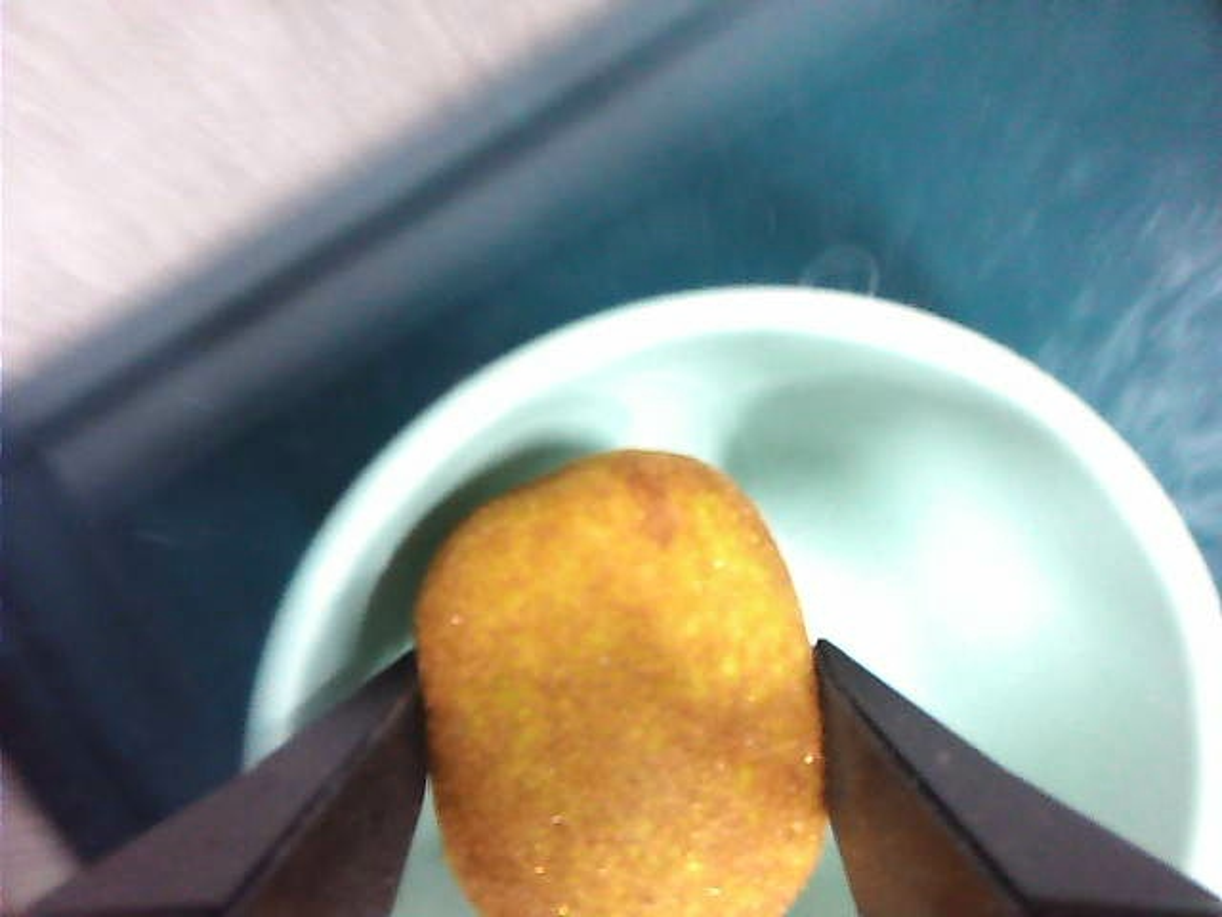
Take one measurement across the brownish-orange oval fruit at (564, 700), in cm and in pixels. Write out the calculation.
Actual size: about 4.8 cm
Edge pixels: (427, 718), (814, 669)
Size in the image = sqrt((814 - 427)^2 + (718 - 669)^2) = 390 px
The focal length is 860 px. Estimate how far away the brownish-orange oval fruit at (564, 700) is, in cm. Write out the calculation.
Depth = focal length * actual size / size in the image = 860 * 4.8 / 390 = 10.6 cm
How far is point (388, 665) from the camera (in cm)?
11.6
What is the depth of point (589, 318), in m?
0.159
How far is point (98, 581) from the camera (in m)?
0.161
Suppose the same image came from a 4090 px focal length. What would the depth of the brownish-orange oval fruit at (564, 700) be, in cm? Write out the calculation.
Depth = focal length * actual size / size in the image = 4090 * 4.8 / 390 = 50.3 cm
